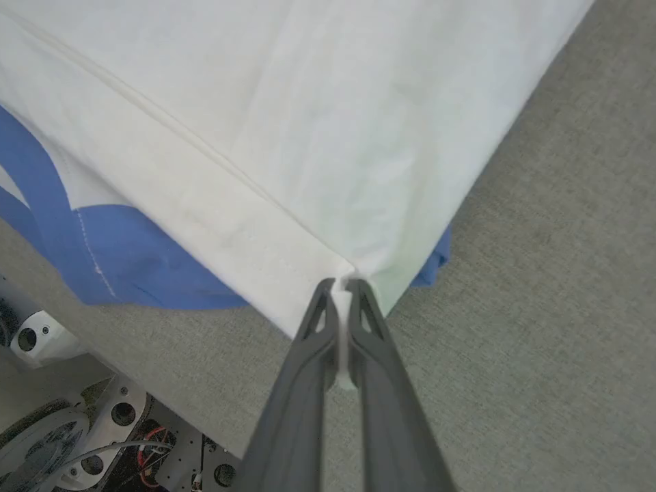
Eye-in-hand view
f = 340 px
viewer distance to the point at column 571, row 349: 11.3 cm.
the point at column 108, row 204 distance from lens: 13.8 cm.
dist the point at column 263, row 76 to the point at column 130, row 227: 7.9 cm.
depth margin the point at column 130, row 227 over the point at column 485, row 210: 2.1 cm.
